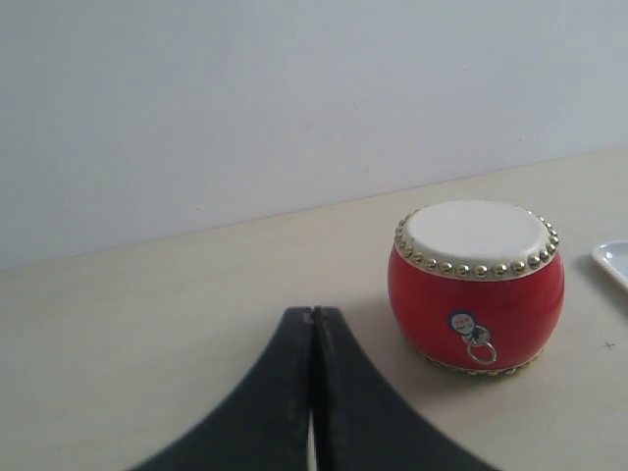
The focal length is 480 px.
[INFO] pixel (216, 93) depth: 20.5 inches
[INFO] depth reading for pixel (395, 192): 25.5 inches
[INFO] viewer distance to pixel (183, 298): 18.6 inches
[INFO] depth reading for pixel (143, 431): 13.2 inches
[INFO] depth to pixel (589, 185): 24.0 inches
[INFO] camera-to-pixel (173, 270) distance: 20.6 inches
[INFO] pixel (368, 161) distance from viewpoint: 24.1 inches
